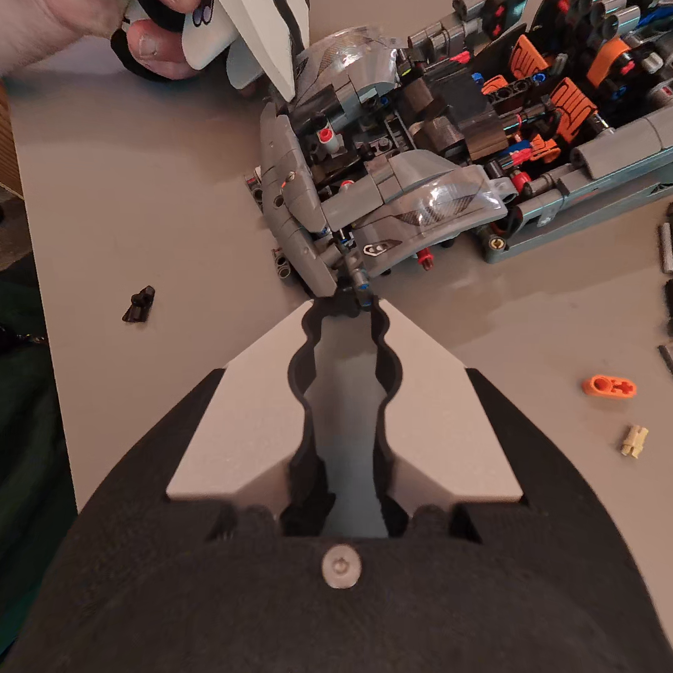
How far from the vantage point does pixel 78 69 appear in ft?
0.91

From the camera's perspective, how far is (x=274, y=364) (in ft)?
0.31

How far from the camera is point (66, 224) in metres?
0.23

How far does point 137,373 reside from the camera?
185 mm

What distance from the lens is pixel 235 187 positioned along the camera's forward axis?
8.20 inches

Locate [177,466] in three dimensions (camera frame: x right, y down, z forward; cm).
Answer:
(-3.2, 2.6, 6.9)

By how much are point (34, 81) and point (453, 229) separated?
37.6 cm

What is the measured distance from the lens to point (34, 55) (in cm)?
24.6

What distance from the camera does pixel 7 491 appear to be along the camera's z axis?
24.4 centimetres

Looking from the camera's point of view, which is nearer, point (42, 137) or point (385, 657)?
point (385, 657)

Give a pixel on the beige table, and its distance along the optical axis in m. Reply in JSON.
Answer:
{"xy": [161, 176], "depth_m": 0.223}

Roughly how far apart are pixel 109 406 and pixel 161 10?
0.21 meters

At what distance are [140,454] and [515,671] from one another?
71 mm

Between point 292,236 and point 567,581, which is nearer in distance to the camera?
point 567,581

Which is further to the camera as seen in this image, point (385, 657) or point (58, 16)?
point (58, 16)

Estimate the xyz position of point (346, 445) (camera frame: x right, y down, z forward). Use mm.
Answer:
(5, 49, 151)

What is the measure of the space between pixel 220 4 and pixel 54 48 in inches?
6.90

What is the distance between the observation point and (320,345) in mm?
167
